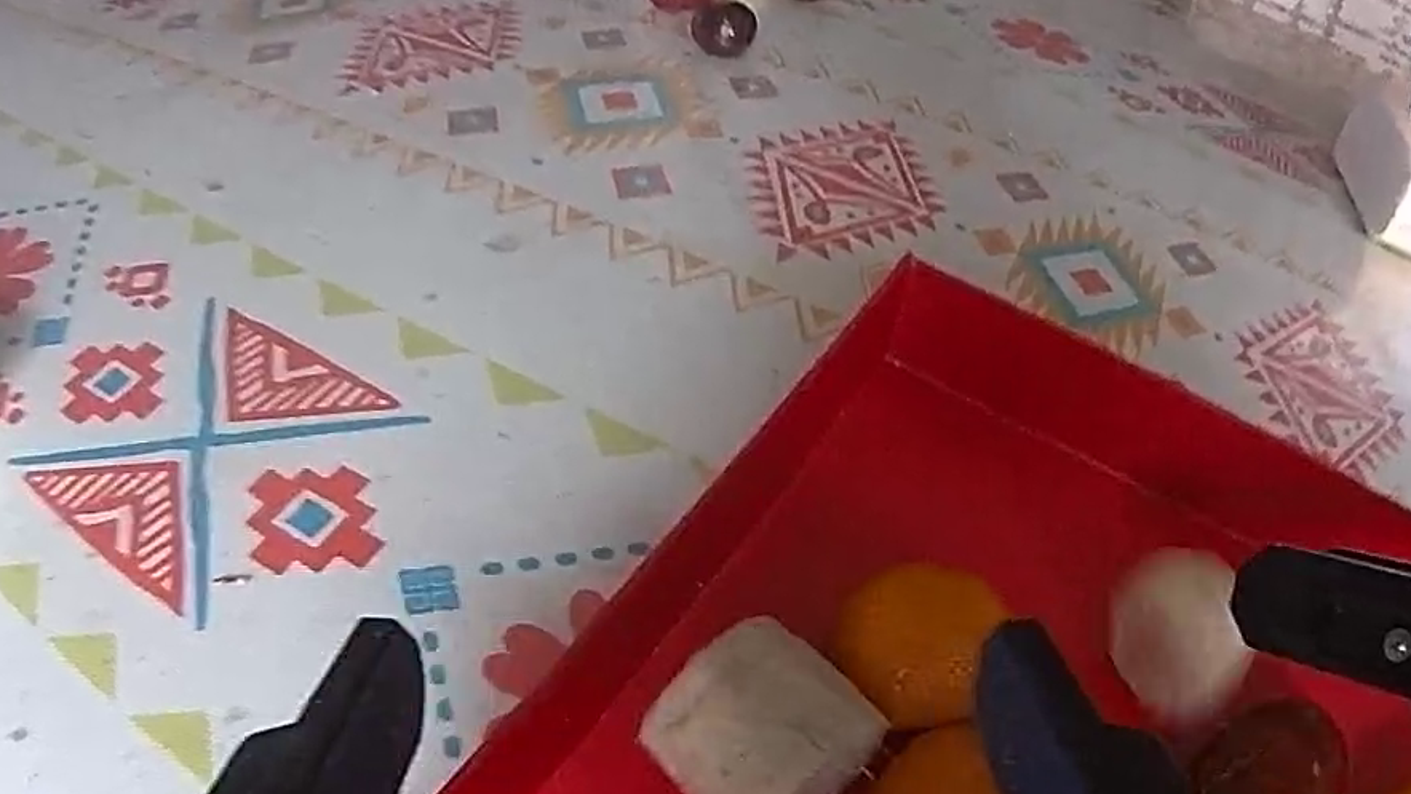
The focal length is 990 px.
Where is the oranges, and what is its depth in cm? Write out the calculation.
Pixel: (922, 641)
Edges: (885, 716), (941, 566)
Size in the image = sqrt((941 - 885)^2 + (716 - 566)^2) = 160 px
Actual size: about 2.9 cm
Distance from the camera = focal length * actual size / size in the image = 990 * 2.9 / 160 = 17.9 cm
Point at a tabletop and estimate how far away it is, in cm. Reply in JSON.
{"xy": [547, 194], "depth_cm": 31.3}
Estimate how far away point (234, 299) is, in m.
0.261
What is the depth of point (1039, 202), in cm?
34.8
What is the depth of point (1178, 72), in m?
0.475
